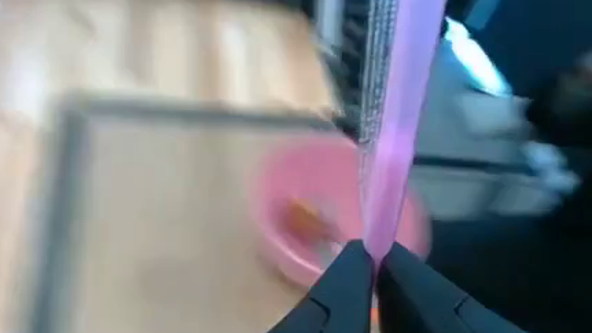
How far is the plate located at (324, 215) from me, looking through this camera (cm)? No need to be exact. 44 cm
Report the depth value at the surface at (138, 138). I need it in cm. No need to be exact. 46 cm
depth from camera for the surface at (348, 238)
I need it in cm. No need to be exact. 43 cm
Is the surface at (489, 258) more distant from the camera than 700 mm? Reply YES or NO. NO
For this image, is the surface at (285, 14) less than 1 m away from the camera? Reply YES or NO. YES
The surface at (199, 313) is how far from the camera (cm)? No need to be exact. 36 cm
